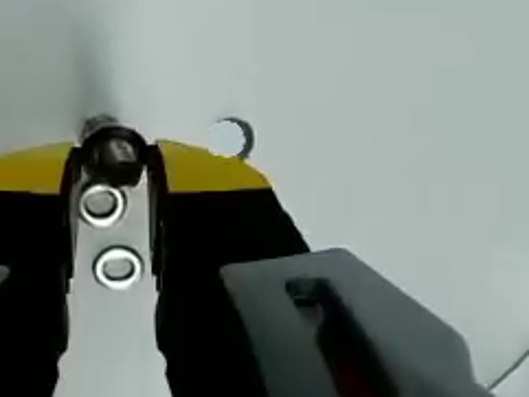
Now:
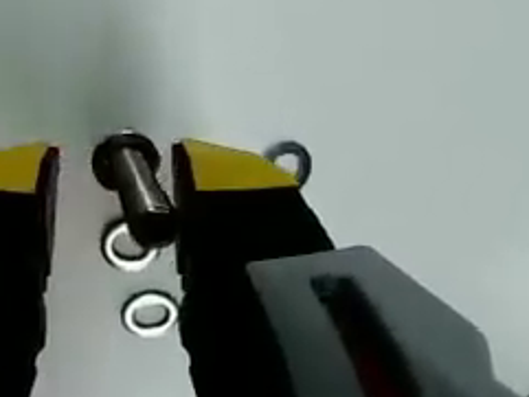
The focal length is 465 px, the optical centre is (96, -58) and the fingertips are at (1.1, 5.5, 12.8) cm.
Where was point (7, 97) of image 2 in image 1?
[2, 95]
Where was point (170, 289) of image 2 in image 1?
[137, 248]
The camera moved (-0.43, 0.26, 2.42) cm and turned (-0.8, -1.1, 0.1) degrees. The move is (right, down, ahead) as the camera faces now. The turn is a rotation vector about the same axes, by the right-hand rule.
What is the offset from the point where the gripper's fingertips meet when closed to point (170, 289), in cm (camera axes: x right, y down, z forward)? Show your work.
Match in image 1: (137, 248)
Lens distortion: too large to triangulate
Estimated depth ≈ 12.1 cm
Right of the camera ≈ 2.4 cm
Down from the camera ≈ 11.6 cm
From the fingertips = (right, down, depth) - fingertips = (2.4, 11.6, 12.1) - (1.1, 5.5, 12.8) = (1.3, 6.1, -0.7) cm
Between the fingers? no
